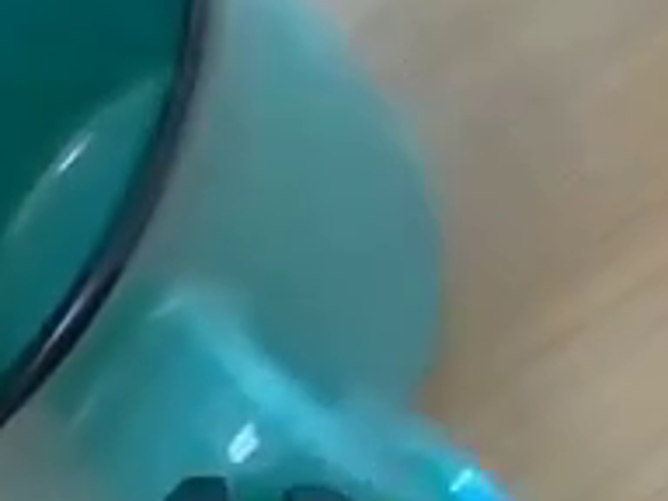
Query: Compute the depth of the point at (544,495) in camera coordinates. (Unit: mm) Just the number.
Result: 173
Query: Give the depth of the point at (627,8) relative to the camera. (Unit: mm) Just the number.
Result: 195
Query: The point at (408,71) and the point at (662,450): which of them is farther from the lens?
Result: point at (408,71)
